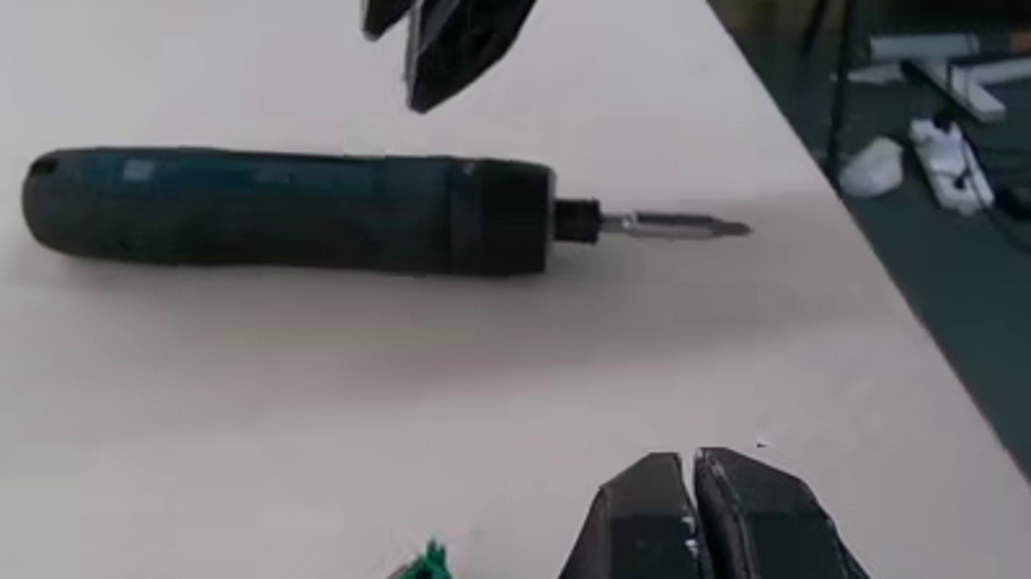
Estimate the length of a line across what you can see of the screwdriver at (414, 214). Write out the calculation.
Physical size ~ 22.8 cm
Opposite edges: (23, 201), (744, 226)
Size in the image = sqrt((744 - 23)**2 + (226 - 201)**2) = 721 px
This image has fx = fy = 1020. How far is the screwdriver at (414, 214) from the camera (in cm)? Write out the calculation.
Depth = focal length * physical size / size in the image = 1020 * 22.8 / 721 = 32.3 cm
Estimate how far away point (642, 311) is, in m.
0.317
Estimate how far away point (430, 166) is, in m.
0.302
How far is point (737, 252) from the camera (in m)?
0.340
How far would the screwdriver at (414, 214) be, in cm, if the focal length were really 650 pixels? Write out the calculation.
Depth = focal length * physical size / size in the image = 650 * 22.8 / 721 = 20.6 cm
